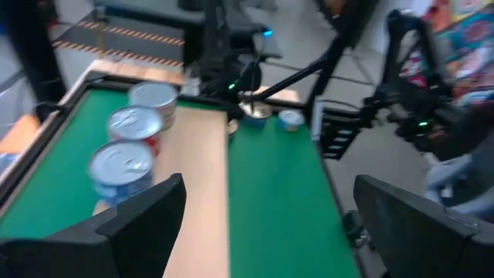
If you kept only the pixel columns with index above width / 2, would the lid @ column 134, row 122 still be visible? No.
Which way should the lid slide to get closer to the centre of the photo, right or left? Right.
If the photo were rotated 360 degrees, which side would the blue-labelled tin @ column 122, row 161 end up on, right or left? Left.
